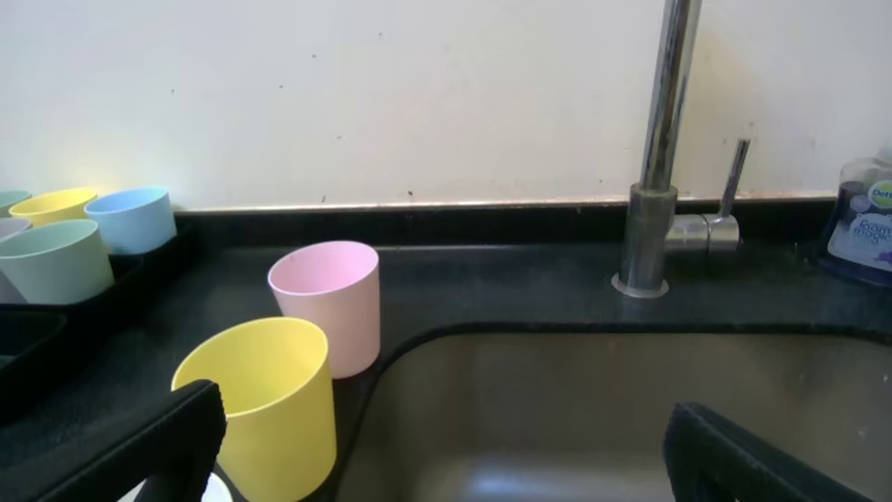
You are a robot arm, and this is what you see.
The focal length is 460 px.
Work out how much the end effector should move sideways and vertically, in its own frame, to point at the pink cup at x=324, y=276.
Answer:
Left 9.3 cm; down 9.8 cm.
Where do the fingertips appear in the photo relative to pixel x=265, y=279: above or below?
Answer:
Below.
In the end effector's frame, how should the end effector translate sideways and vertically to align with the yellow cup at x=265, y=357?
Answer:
Left 11.0 cm; down 10.6 cm.
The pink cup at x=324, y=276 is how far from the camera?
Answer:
33.9 cm.
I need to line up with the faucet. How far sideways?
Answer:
Right 17.4 cm.
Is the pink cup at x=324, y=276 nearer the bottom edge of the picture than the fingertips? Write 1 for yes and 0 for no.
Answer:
0.
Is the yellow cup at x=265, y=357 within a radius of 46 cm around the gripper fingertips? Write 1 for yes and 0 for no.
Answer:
1
